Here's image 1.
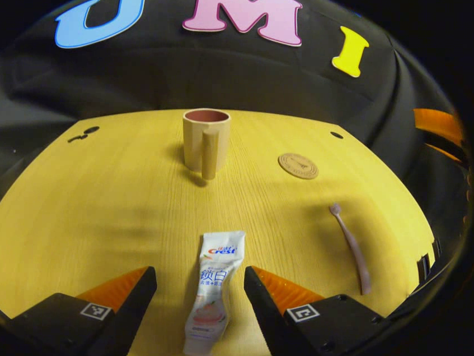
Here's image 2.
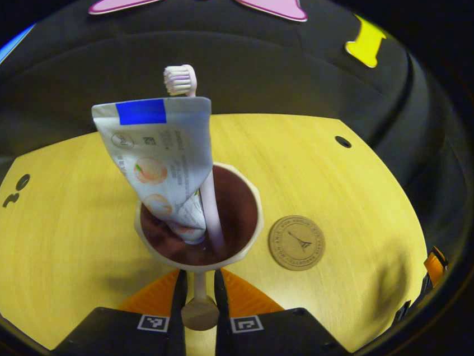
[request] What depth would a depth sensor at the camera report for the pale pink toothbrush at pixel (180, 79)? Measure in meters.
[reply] 0.088 m
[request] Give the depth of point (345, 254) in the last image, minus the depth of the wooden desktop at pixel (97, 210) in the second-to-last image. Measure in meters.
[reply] 0.030 m
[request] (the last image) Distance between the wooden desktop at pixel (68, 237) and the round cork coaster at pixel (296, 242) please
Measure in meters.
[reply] 0.341 m
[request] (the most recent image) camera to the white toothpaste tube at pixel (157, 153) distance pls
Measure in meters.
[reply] 0.070 m
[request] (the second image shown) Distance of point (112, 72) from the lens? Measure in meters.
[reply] 0.197 m
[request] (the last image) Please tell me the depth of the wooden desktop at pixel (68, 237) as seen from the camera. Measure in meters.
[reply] 0.162 m
